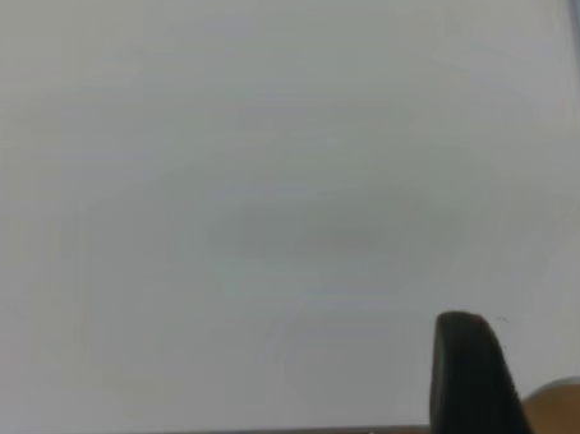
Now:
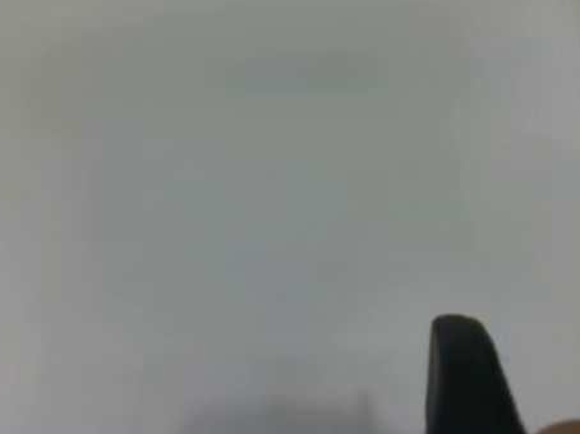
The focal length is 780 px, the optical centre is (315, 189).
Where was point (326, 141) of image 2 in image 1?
[329, 125]
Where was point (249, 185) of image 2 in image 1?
[257, 164]
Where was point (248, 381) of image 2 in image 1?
[252, 340]
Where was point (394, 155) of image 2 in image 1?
[393, 137]
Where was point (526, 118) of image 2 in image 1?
[517, 105]
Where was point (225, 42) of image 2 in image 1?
[238, 44]
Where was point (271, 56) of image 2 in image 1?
[280, 55]
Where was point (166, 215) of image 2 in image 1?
[178, 190]
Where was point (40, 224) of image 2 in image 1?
[60, 198]
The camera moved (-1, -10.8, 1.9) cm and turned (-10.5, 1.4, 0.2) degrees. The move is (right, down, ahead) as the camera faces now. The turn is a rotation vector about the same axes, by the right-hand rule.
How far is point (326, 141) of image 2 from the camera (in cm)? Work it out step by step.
In image 1: (329, 125)
Lens distortion: small
With the camera's turn undone = (329, 125) rotated by (10.5, -1.4, -0.2) degrees = (310, -23)
Shift in y = -23 - 141 = -164 px
Pixels from centre = -23 - 189 = -212 px
Depth = (focal length * move down - pixels from centre * move ahead) / shift = (780 * (-10.8) - (-212) * 1.9) / (-164) = (-8424 - (-402.8)) / (-164) = -8021.2 / (-164) = 48.9 cm
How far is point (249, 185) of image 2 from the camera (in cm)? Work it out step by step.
In image 1: (257, 164)
Lens distortion: small
With the camera's turn undone = (257, 164) rotated by (10.5, -1.4, -0.2) degrees = (236, 18)
Shift in y = 18 - 185 = -167 px
Pixels from centre = 18 - 189 = -171 px
Depth = (focal length * move down - pixels from centre * move ahead) / shift = (780 * (-10.8) - (-171) * 1.9) / (-167) = (-8424 - (-324.9)) / (-167) = -8099.1 / (-167) = 48.5 cm
